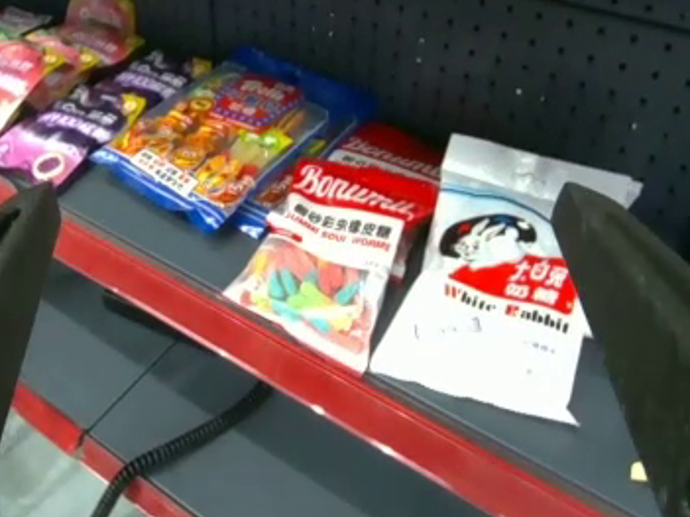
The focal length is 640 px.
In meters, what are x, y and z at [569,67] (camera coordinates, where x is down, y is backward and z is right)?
(-0.165, -0.582, 0.191)

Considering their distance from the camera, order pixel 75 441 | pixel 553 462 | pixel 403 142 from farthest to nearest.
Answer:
pixel 75 441, pixel 403 142, pixel 553 462

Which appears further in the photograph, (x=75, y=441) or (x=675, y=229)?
(x=75, y=441)

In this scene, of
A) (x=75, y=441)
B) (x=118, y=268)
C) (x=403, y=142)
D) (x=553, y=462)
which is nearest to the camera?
(x=553, y=462)

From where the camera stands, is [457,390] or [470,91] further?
[470,91]

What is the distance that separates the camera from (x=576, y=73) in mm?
583

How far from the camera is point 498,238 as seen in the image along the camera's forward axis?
52.2 centimetres

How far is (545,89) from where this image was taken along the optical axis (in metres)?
0.60

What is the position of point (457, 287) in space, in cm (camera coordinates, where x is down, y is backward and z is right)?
(2.2, -50.2, 8.3)

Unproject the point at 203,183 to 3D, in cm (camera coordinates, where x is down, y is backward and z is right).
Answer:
(-6.6, -56.6, -12.6)

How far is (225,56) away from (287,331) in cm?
41.0

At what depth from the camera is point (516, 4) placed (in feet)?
1.86

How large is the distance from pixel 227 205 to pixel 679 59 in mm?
380

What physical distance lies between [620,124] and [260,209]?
322mm

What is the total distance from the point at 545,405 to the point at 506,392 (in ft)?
0.09

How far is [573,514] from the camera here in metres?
0.44

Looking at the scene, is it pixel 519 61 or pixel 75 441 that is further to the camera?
pixel 75 441

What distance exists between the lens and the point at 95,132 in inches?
25.09

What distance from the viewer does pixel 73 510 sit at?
2.940ft

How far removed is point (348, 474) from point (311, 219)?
0.45 m

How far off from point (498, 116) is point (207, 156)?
0.925ft

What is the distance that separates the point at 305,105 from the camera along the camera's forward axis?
2.169 feet

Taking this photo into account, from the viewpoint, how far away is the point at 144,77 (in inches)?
28.04
